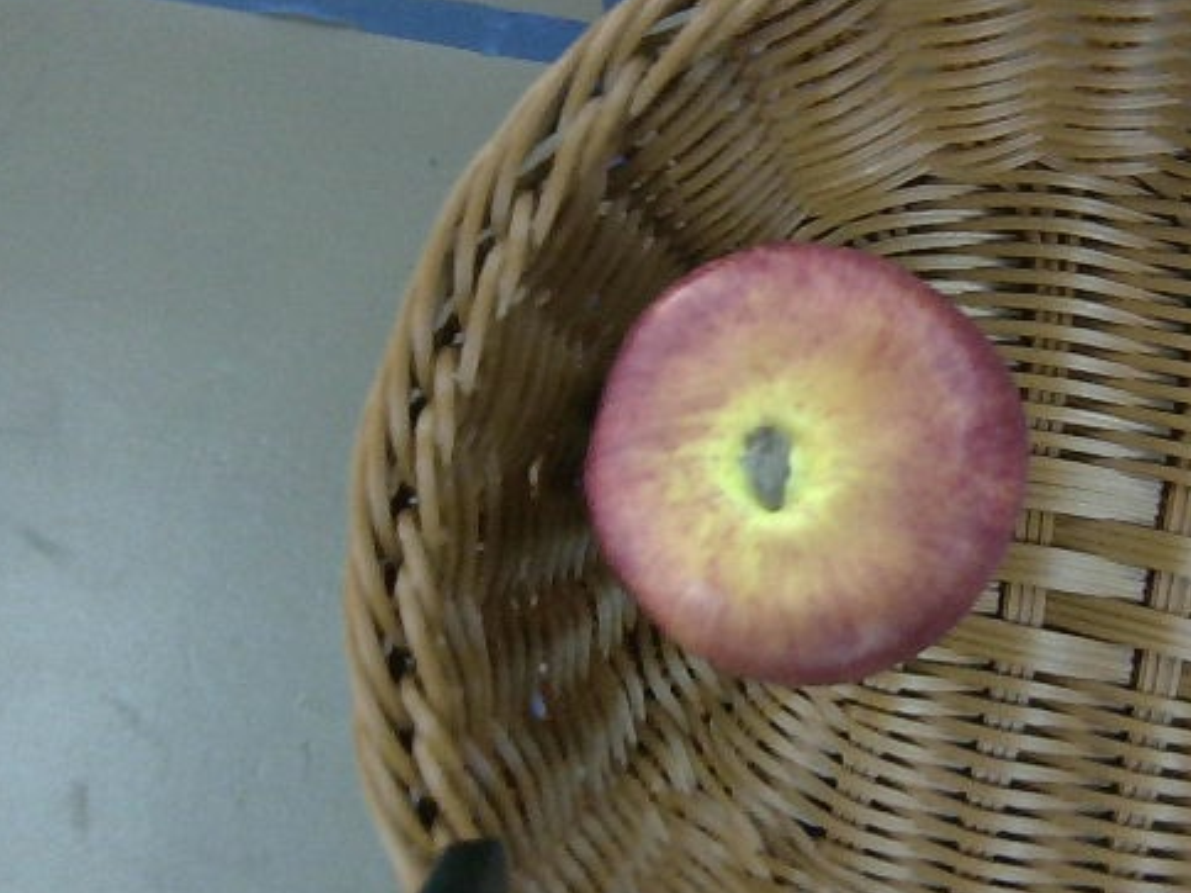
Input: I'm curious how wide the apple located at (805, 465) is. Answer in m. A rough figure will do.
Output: Looks like 0.07 m.
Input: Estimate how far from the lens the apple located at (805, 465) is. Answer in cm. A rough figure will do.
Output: The apple located at (805, 465) sits about 17 cm away.
